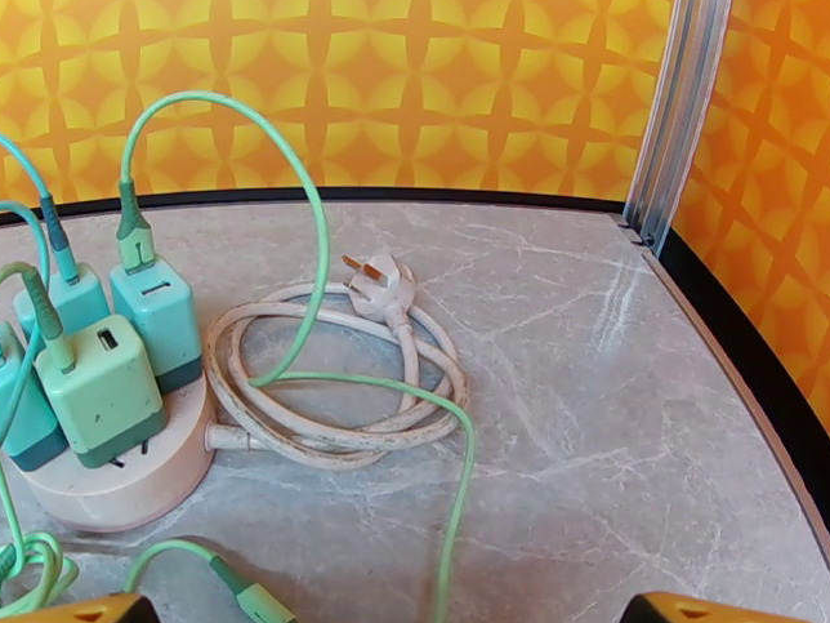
1. Which horizontal direction in the image must a gripper holding the teal plug at x=152, y=297 go to deliver it to the white plug at x=380, y=288, right or left?
right
2. Seen from the camera, is the motion right or left when the hand shifts sideways from where the teal plug at x=152, y=297 is to where the white plug at x=380, y=288 is?
right
